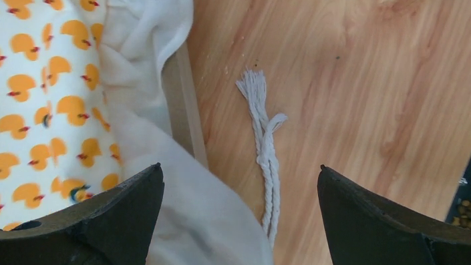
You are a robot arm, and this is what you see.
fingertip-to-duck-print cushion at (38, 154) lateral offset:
12.6 centimetres left
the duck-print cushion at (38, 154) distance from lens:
17.8 centimetres
